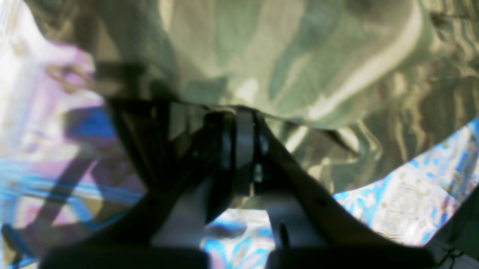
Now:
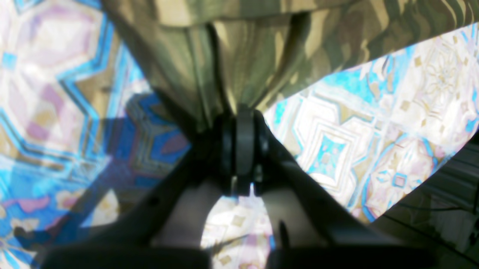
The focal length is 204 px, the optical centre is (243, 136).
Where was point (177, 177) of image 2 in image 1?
on the gripper
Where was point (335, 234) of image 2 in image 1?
on the gripper
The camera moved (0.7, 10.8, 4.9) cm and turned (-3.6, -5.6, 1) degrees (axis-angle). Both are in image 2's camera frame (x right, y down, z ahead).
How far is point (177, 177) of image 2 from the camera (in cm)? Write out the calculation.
In image 1: it moves with the camera, so can't triangulate
Depth by eye ≈ 7.2 cm
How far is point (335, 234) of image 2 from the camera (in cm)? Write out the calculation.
In image 1: it moves with the camera, so can't triangulate
Depth by eye ≈ 5.3 cm
